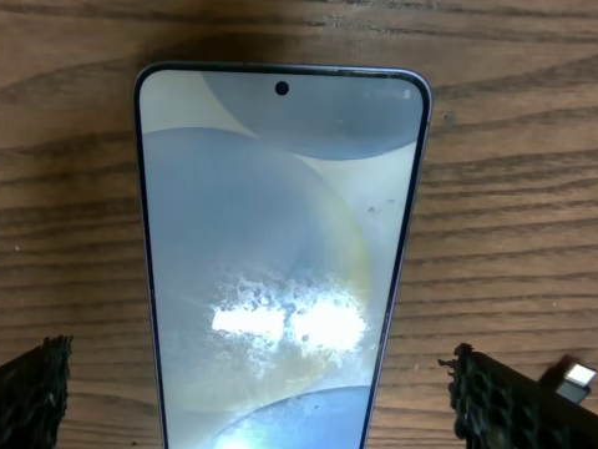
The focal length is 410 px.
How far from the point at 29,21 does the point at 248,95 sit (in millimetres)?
58

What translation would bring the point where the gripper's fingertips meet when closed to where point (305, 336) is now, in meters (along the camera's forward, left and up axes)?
(0.034, -0.011, -0.001)

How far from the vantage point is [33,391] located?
3.01 inches

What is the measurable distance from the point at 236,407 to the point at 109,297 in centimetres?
5.8

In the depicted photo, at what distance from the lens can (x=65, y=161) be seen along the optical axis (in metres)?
0.11

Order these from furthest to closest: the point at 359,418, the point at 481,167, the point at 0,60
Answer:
1. the point at 359,418
2. the point at 481,167
3. the point at 0,60

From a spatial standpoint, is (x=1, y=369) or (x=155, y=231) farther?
(x=155, y=231)

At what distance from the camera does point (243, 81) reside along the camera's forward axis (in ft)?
0.32

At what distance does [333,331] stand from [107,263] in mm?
75

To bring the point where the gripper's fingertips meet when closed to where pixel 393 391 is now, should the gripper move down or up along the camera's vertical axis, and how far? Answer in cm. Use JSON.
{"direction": "down", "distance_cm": 2.8}

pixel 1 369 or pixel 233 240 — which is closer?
pixel 1 369

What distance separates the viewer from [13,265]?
0.398 feet

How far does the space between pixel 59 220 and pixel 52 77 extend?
0.04m

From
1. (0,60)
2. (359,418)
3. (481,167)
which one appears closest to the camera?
(0,60)

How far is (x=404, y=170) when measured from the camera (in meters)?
0.11

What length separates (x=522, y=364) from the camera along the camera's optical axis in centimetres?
15.3

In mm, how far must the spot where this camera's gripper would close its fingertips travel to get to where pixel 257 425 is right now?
62

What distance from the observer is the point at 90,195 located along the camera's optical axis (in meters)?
0.12

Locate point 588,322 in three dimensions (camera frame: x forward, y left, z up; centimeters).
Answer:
(14.7, -9.9, -3.4)

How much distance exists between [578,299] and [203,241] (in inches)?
4.94

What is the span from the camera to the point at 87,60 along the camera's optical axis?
0.10m

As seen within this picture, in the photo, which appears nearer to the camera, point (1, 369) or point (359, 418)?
point (1, 369)

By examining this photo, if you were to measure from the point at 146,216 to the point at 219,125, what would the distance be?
1.30 inches

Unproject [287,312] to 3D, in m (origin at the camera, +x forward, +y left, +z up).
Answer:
(0.125, 0.004, -0.027)

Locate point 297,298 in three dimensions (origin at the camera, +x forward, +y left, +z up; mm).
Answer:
(123, 1, -22)

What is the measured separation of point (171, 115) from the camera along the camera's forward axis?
0.10m

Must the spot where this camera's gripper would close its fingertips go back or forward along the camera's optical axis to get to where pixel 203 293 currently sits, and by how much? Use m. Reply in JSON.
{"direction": "forward", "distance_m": 0.026}
